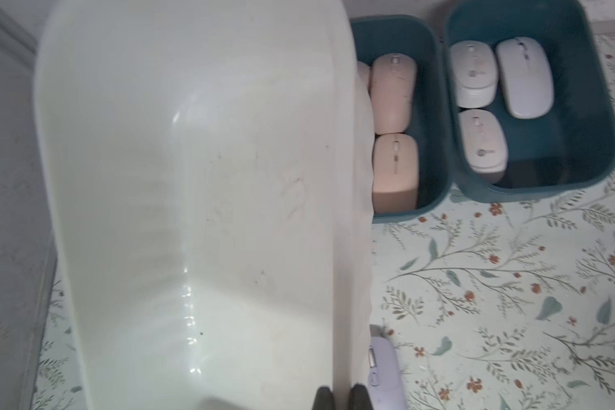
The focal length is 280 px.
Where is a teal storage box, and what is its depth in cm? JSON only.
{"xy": [563, 148], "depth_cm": 36.1}
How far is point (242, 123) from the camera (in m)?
0.152
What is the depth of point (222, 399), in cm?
17.8
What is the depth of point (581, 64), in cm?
33.9
